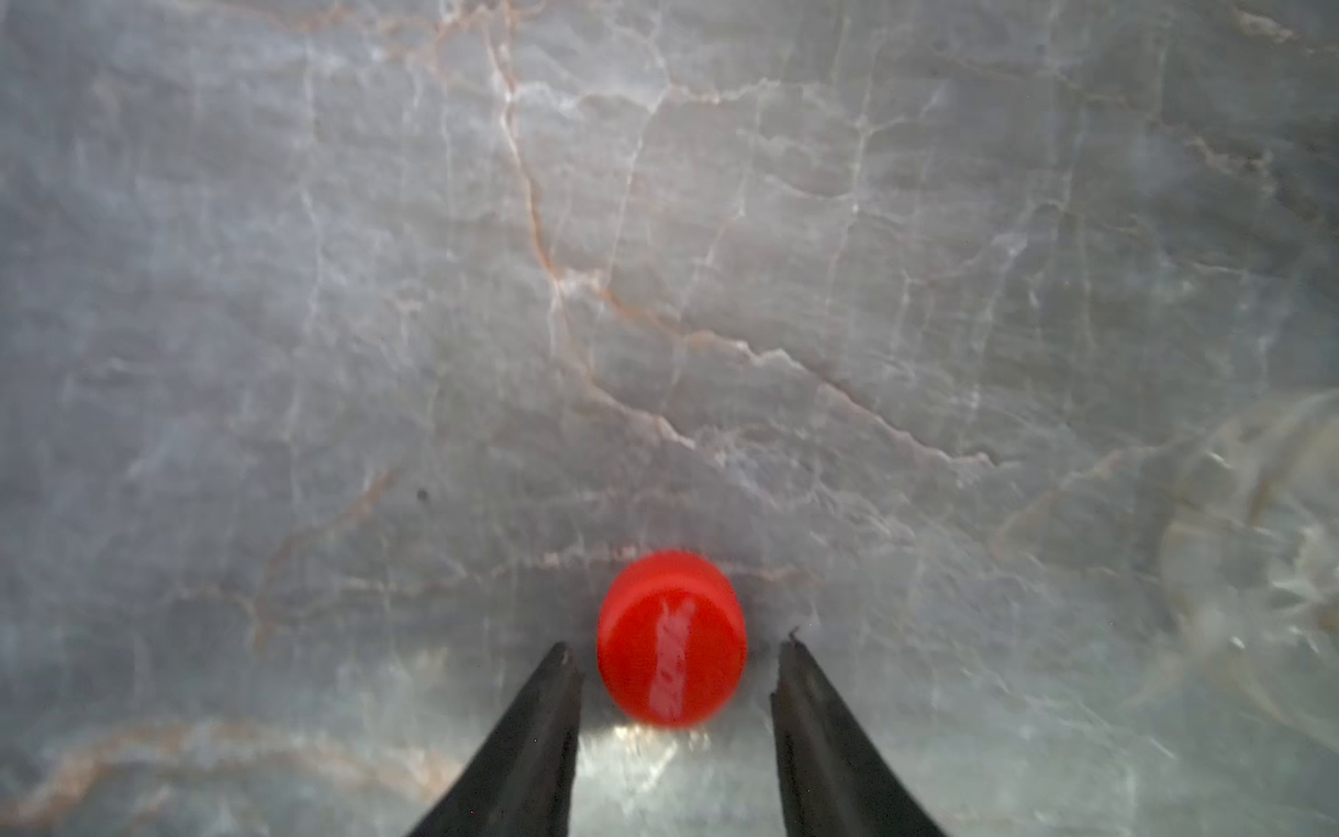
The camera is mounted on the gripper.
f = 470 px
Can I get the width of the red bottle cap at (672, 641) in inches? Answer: 1.1 inches
